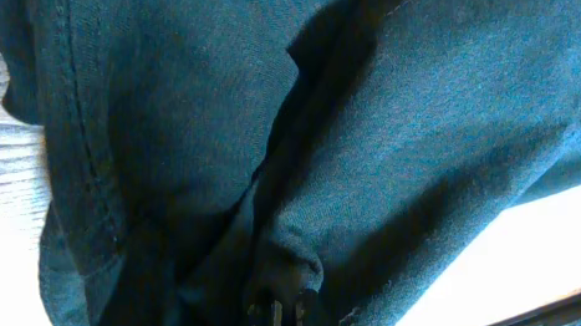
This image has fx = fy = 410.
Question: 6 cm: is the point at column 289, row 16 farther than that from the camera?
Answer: Yep.

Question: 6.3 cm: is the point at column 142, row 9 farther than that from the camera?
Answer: Yep.

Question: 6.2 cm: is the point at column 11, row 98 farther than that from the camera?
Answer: Yep.

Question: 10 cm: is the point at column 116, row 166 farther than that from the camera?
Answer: Yep.

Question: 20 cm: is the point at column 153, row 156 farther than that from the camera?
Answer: Nope.

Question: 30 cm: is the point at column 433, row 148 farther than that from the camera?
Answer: Nope.

